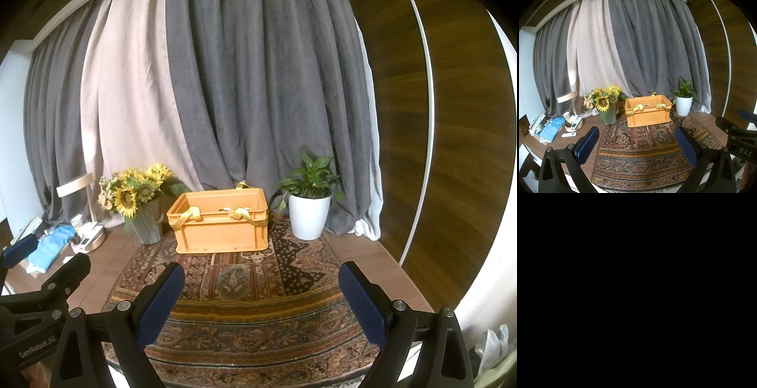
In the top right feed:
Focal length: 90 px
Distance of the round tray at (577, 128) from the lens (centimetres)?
about 56.5cm
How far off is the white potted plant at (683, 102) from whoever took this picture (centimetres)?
about 59.3cm
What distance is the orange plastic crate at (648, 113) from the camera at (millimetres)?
about 562mm
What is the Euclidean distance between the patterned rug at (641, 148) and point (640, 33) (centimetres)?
about 73.8cm
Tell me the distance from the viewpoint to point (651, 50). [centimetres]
about 62.3cm
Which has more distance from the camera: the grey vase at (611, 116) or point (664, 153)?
the grey vase at (611, 116)
